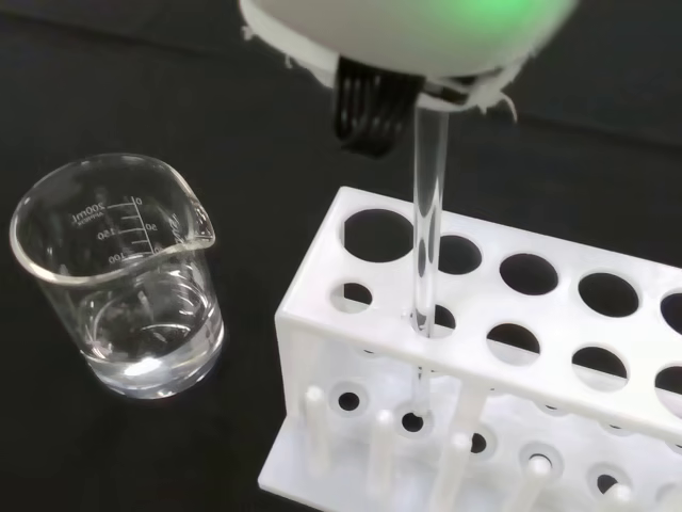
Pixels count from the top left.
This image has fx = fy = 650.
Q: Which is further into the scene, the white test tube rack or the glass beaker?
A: the glass beaker
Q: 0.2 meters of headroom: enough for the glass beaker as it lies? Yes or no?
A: yes
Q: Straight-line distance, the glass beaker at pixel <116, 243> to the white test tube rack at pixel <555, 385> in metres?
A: 0.203 meters
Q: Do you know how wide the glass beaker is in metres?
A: 0.072 meters
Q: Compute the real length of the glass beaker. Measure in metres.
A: 0.113 meters
